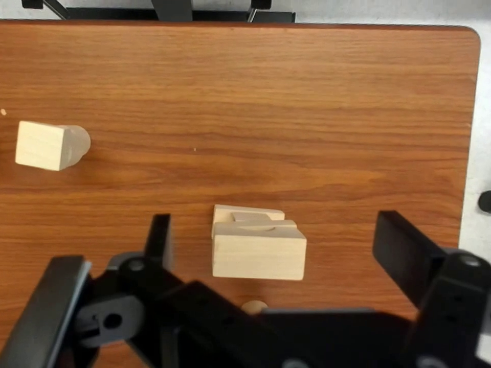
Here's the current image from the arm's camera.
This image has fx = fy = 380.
Does the square cuboid measure less than 10 mm from side to side? Write 1 for yes and 0 for no. 0
Camera distance of the square cuboid, in mm? Roughly is fine. Number only. 259
